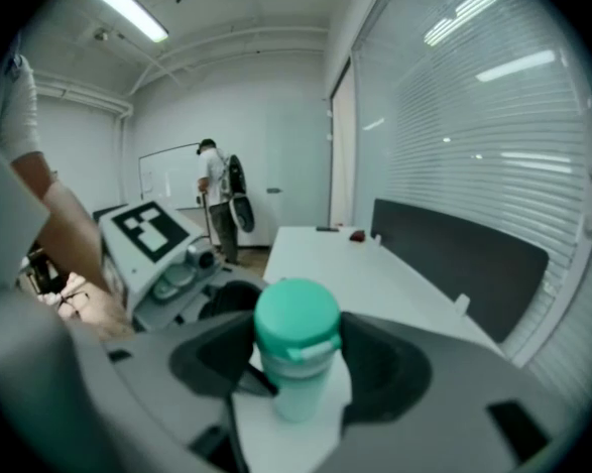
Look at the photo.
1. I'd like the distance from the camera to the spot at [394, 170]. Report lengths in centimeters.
67.9 centimeters
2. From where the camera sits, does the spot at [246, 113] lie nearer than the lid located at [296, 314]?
no
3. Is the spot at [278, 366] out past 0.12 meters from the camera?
no
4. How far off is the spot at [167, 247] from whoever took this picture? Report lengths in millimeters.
98 millimeters
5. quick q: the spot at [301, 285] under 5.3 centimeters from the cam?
no
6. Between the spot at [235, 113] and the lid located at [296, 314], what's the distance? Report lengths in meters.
2.890 meters
